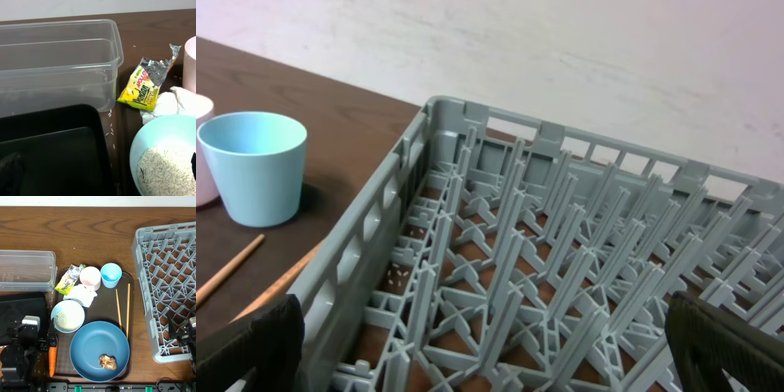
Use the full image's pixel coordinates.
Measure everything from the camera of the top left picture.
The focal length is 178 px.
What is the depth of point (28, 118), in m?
0.231
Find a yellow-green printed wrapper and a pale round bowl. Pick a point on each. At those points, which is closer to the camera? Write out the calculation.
Yellow-green printed wrapper: at (145, 84), depth ~ 29.5 cm
Pale round bowl: at (189, 133), depth ~ 21.4 cm
Comparison: 21.4 < 29.5
Closer to the camera: pale round bowl
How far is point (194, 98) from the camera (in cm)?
26.8
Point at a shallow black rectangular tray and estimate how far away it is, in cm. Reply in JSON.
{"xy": [15, 147], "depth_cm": 24.1}
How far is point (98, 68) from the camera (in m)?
0.210
